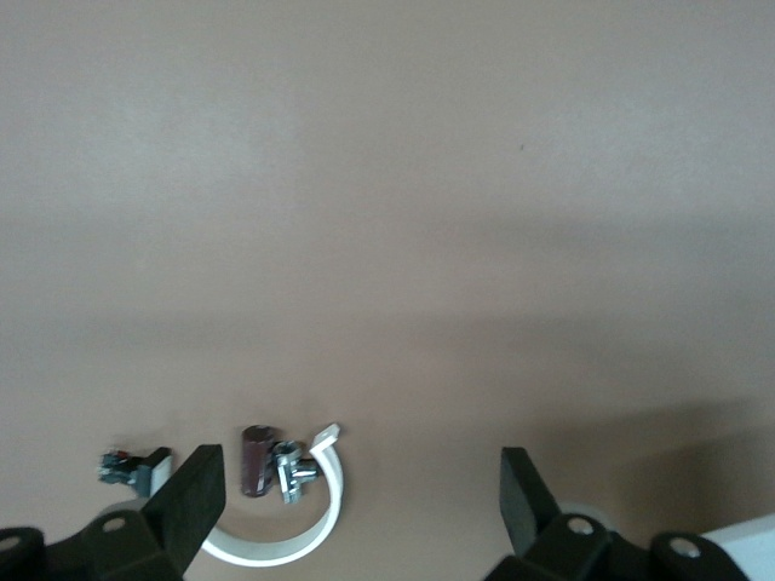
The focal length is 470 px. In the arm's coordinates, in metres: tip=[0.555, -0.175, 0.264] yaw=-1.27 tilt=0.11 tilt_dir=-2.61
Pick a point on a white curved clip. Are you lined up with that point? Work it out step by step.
White curved clip: at (237, 551)
Where the gripper would land: (372, 307)
Offset right in the picture ≈ -0.142 m
Offset up in the picture ≈ -0.247 m
Picture right, in the arm's axes = (cos(yaw), sin(yaw)) = (cos(-1.27), sin(-1.27)) = (0.296, -0.955)
Picture up, in the arm's axes = (-sin(yaw), cos(yaw)) = (0.955, 0.296)
Move = offset right × picture right + offset up × picture up = -0.142 × (0.296, -0.955) + (-0.247) × (0.955, 0.296) = (-0.278, 0.062) m
Goal = tip + move = (0.555, -0.175) + (-0.278, 0.062) = (0.277, -0.113) m
Length of the move = √((-0.278)² + 0.062²) = 0.285 m
Lined up (within 0.02 m)? 0.285 ≥ 0.02, so no
